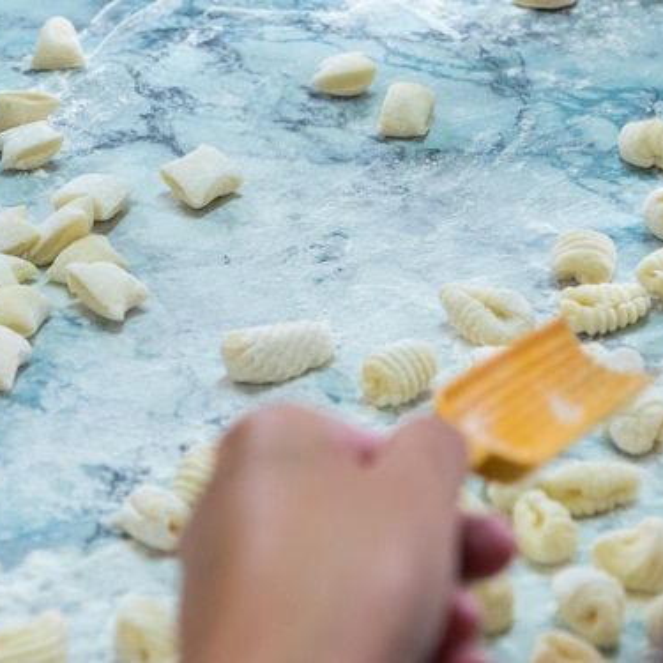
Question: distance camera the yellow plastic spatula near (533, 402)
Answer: I'd estimate 0.513 metres.

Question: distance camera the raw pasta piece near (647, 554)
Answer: I'd estimate 0.578 metres.

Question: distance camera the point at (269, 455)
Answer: I'd estimate 0.469 metres.

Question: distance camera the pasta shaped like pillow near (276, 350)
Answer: I'd estimate 0.660 metres.

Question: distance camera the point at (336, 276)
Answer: I'd estimate 0.715 metres.

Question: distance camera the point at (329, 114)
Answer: I'd estimate 0.824 metres.

